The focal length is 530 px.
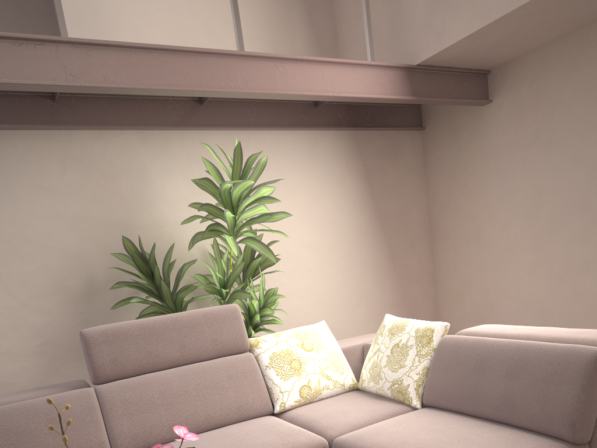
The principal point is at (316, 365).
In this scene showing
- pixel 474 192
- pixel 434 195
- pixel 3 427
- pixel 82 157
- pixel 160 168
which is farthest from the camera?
pixel 434 195

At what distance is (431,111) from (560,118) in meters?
1.19

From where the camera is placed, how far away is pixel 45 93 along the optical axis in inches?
117

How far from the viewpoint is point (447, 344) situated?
2434 millimetres

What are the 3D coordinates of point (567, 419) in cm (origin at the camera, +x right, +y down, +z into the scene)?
(88, 19, 185)

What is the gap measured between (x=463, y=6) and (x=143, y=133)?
2.01 metres

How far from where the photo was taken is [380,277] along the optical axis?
14.1 ft

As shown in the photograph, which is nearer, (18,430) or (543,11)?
(18,430)

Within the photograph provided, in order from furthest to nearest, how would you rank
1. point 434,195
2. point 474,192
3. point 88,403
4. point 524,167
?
point 434,195 → point 474,192 → point 524,167 → point 88,403

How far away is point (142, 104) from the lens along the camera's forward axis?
324cm

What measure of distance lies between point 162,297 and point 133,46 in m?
1.22

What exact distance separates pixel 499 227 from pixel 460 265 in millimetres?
485

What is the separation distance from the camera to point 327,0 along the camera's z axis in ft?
12.8

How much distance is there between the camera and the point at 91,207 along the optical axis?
317cm

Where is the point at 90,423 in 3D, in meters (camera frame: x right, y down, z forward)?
(-0.98, 0.25, 2.29)

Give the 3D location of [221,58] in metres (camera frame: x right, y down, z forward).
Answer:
(-0.50, -1.60, 2.76)

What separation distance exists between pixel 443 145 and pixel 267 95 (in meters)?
1.83

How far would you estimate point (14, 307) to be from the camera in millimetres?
3023

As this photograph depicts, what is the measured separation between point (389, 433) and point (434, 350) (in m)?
0.57

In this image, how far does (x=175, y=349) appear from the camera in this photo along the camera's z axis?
2.57 m

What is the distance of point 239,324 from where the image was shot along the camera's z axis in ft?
9.00

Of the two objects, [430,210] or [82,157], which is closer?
[82,157]

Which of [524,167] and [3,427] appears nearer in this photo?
[3,427]
